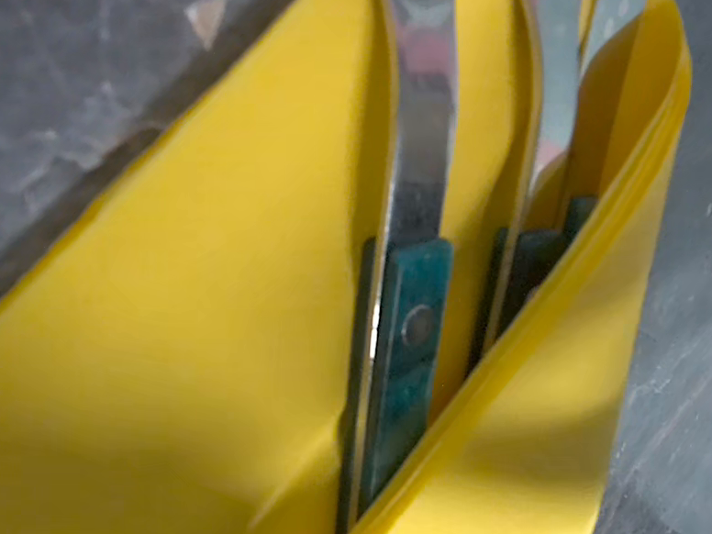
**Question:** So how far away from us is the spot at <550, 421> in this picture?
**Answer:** approx. 12.1 centimeters

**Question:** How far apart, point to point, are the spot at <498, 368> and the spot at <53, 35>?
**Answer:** approx. 8.2 centimeters

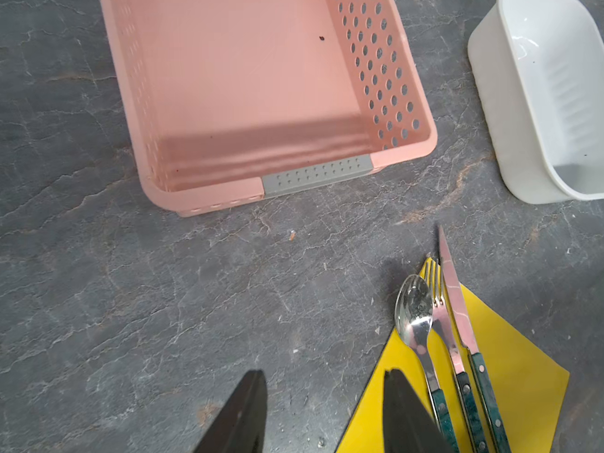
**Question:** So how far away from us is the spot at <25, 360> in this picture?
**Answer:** approx. 22.3 centimeters

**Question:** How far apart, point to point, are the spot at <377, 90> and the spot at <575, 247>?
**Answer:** approx. 31.6 centimeters

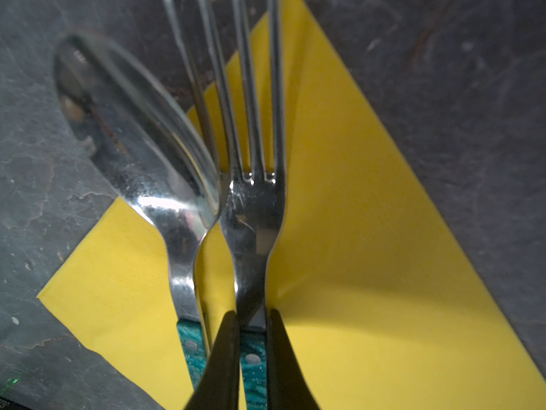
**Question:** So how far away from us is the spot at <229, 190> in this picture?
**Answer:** approx. 7.3 centimeters

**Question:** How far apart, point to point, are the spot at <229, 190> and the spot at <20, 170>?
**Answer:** approx. 10.1 centimeters

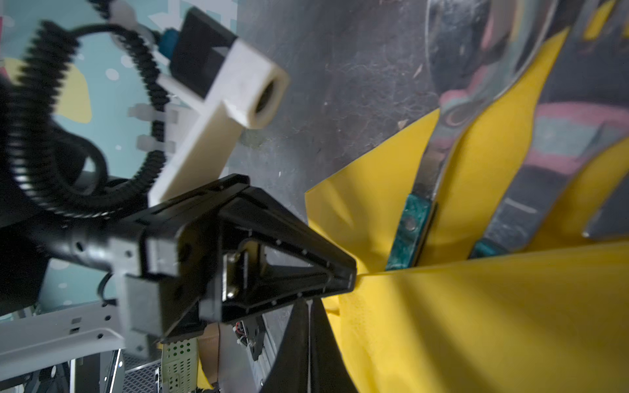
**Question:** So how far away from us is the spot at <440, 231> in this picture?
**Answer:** approx. 10.0 centimeters

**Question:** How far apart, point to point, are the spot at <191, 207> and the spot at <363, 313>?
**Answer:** approx. 10.4 centimeters

